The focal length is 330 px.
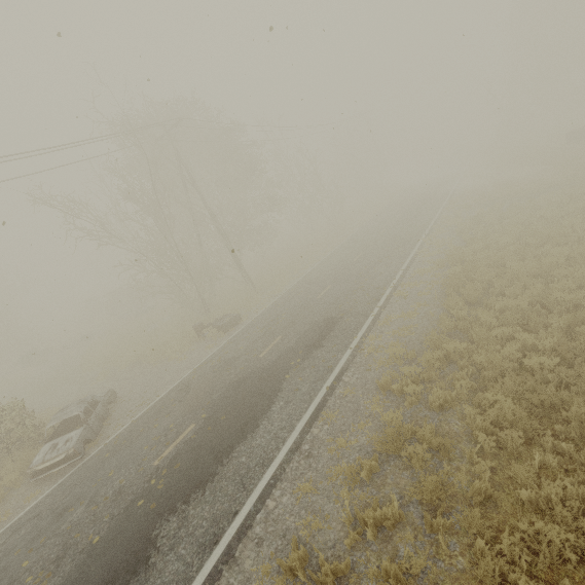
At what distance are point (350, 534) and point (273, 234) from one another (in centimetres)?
2963

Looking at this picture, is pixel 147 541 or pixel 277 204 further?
pixel 277 204

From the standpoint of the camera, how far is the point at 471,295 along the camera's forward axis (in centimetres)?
1084

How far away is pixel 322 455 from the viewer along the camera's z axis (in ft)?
24.4

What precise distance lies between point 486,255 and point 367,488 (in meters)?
11.0

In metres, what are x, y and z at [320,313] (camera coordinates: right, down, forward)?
(1.23, 0.90, 14.50)

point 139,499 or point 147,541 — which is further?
point 139,499

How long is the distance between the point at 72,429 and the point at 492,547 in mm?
14086

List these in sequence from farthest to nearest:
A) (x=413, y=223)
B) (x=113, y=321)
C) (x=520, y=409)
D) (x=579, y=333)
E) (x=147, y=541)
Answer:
(x=113, y=321) > (x=413, y=223) > (x=579, y=333) > (x=147, y=541) > (x=520, y=409)

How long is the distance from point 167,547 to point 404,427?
5282 millimetres

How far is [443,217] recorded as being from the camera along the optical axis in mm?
22202

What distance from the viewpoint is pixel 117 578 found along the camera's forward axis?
6.27m

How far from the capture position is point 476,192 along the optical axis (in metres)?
24.8

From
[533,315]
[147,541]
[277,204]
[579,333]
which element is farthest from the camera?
[277,204]

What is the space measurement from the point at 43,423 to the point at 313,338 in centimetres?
1250

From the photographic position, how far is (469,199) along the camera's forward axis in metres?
24.3

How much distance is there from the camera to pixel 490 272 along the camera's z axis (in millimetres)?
11813

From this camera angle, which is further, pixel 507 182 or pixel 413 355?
pixel 507 182

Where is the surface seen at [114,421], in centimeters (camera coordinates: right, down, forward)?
(-704, 509, 1309)

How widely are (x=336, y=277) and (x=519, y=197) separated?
13.2 m

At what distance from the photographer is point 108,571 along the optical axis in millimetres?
6472

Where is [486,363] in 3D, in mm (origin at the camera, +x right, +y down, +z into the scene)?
(4556, 1658, 7687)
